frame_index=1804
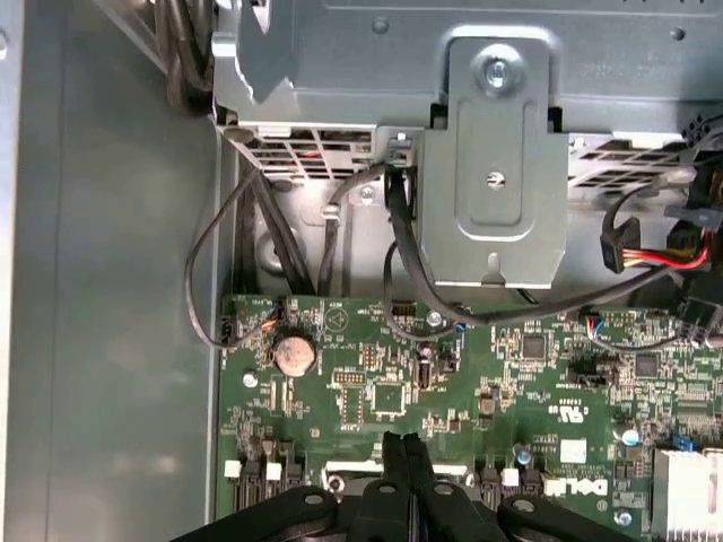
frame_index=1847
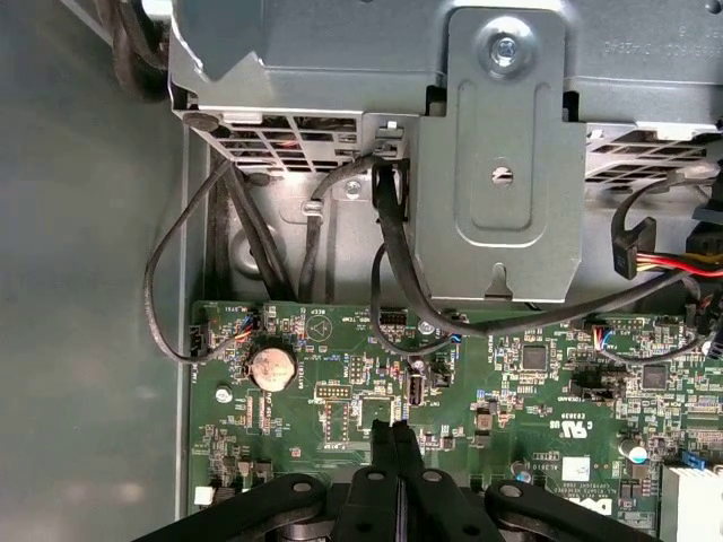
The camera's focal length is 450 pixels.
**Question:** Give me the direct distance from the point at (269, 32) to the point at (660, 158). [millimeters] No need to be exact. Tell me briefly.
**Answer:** About 150 mm apart.

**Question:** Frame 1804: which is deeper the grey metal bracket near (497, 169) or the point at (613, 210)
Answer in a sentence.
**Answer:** It's the point at (613, 210).

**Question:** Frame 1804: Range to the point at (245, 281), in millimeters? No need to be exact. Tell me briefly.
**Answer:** Depth: 248 mm.

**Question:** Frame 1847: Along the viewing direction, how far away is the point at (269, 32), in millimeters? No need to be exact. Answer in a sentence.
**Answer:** The camera is 127 mm from the point at (269, 32).

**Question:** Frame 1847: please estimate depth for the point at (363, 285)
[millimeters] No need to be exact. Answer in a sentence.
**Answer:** It's 227 mm away.

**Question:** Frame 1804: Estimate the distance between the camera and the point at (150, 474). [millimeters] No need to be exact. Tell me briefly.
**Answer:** Roughly 170 mm from the viewpoint.

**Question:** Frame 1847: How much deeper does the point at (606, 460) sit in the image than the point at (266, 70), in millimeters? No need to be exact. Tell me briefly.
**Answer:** 86 mm behind.

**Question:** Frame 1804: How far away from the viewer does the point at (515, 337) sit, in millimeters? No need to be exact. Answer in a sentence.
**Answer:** I'd say 232 mm.

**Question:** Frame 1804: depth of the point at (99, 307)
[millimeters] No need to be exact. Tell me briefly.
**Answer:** Maybe 136 mm.

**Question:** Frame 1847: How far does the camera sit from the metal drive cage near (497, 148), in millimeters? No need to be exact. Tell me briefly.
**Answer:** Looks like 128 mm.

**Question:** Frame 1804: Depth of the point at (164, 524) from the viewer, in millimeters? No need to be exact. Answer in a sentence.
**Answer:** The camera is 182 mm from the point at (164, 524).

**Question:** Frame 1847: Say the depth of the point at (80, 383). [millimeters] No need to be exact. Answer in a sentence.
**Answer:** The depth is 134 mm.

